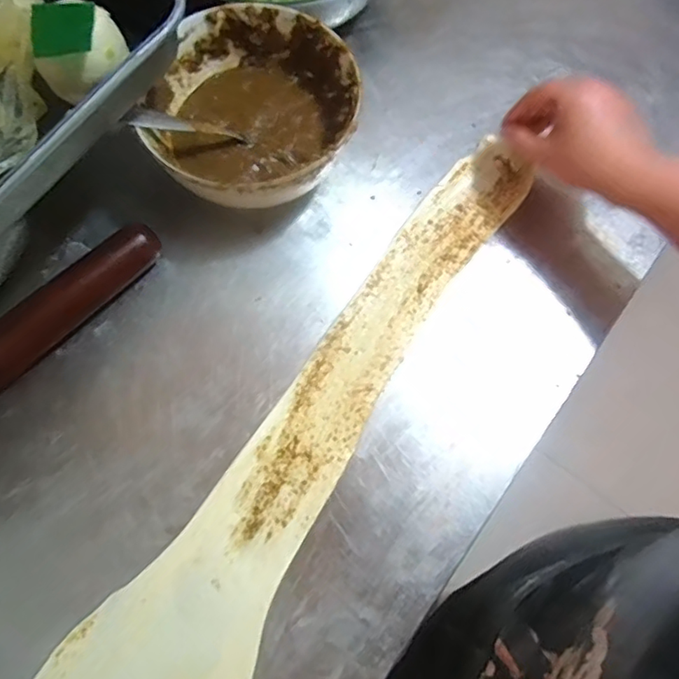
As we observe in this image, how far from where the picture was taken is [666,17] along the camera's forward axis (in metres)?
0.576

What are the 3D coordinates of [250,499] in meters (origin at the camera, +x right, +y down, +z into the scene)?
(-0.065, 0.116, 0.413)

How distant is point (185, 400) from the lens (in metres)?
0.432

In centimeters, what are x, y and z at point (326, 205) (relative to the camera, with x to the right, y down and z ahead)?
(-1.2, -11.9, 49.3)

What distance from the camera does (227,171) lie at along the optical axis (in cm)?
46.1

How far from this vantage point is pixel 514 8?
0.567 m

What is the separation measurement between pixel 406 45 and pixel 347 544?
0.477 metres

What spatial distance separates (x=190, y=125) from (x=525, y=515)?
95.9 cm

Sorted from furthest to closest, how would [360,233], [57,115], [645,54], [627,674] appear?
[645,54]
[360,233]
[57,115]
[627,674]

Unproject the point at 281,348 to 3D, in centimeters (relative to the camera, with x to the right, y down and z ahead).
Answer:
(-4.8, 0.7, 45.4)

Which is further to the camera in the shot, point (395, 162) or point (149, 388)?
point (395, 162)

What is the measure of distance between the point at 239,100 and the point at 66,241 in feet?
0.634

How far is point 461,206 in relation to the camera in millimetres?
494

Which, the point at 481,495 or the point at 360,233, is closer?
the point at 481,495

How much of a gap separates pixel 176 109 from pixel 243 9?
0.100 m

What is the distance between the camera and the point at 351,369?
1.472 feet

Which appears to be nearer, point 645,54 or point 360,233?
point 360,233

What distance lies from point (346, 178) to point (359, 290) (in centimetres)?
11.2

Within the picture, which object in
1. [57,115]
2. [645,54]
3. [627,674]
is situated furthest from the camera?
[645,54]

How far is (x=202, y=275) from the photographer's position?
46.8 cm

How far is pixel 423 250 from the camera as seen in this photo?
48.1 cm

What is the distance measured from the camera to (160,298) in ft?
1.504

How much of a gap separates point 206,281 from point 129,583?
9.07 inches
